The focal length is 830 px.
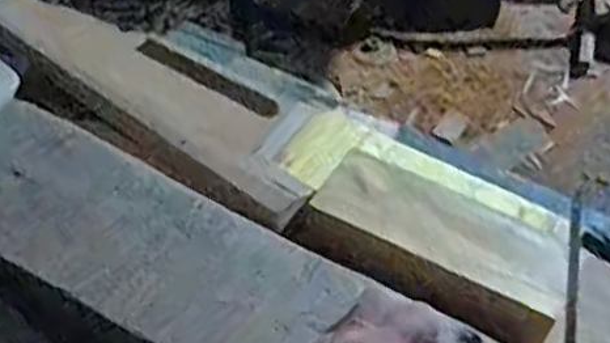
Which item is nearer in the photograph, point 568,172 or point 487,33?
point 568,172

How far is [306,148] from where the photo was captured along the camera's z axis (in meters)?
0.667

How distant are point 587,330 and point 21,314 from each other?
0.378 meters

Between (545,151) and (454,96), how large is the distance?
0.226 meters

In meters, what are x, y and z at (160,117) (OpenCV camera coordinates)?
(-0.119, -0.045, 0.676)

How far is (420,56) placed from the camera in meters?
1.899

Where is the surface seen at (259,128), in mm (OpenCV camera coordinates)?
(-39, -36, 706)

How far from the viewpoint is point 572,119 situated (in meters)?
1.776

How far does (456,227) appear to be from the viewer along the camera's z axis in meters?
0.580

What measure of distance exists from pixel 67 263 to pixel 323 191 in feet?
0.605

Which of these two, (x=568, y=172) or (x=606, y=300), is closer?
(x=606, y=300)

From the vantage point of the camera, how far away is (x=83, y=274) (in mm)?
514

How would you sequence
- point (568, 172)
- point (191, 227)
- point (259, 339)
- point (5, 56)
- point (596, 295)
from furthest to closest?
point (568, 172), point (5, 56), point (596, 295), point (191, 227), point (259, 339)

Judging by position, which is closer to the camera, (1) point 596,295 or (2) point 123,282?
(2) point 123,282

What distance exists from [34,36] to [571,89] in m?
1.316

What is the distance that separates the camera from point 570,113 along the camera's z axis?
70.34 inches

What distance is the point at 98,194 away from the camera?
1.802 feet

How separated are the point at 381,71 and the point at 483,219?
1.287 metres

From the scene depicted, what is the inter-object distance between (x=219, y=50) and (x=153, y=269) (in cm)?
35.1

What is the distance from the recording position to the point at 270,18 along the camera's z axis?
2.039 metres

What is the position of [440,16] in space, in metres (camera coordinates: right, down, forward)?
(0.325, -0.374, 2.028)

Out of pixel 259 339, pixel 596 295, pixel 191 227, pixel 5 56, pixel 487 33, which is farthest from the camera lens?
pixel 487 33

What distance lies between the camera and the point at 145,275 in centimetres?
51.3
